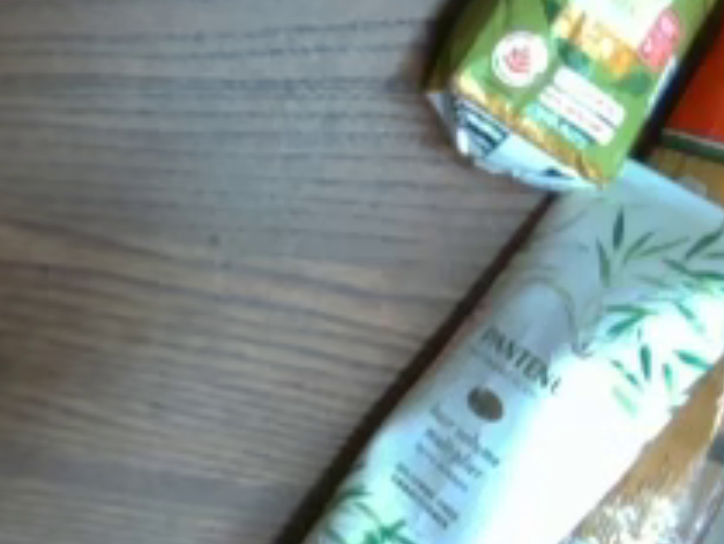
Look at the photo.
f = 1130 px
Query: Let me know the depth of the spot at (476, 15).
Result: 0.331 m.
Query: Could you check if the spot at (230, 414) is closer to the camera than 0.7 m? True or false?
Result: True.
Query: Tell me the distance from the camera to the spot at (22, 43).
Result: 0.323 m.
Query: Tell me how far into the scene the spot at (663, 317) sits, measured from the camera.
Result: 0.323 m.
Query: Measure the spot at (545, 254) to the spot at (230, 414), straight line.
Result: 0.107 m.
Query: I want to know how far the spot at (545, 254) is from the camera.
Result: 0.346 m.
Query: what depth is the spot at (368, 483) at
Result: 0.348 m.
